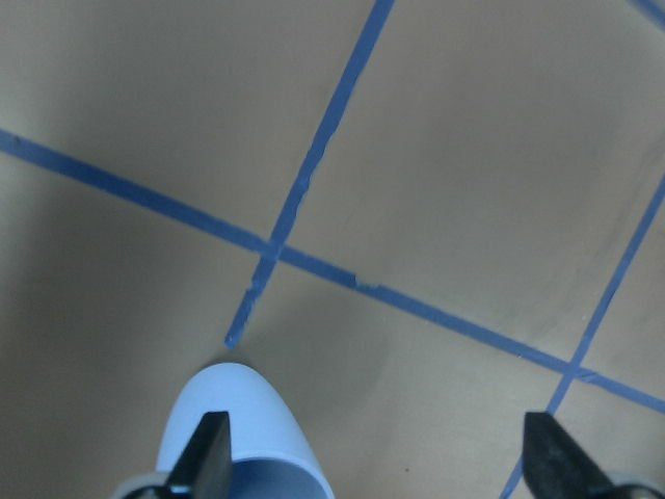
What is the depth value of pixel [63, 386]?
0.304 meters
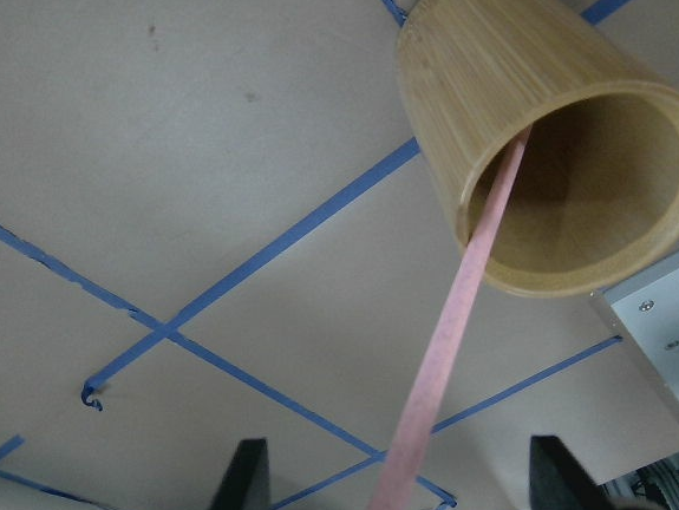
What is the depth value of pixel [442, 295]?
0.375 meters
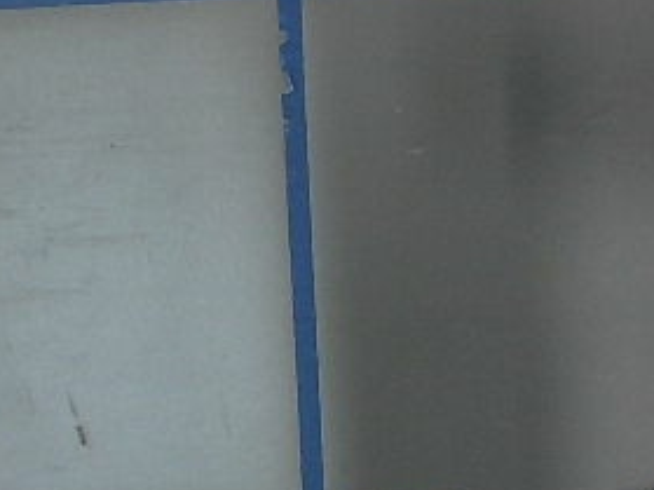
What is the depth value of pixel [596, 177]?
0.470 meters
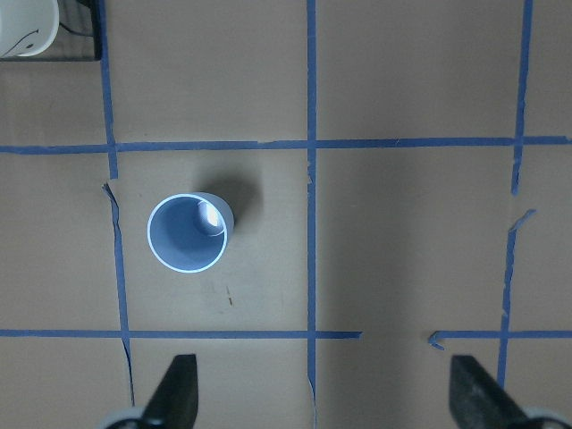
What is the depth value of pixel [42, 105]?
0.490 meters
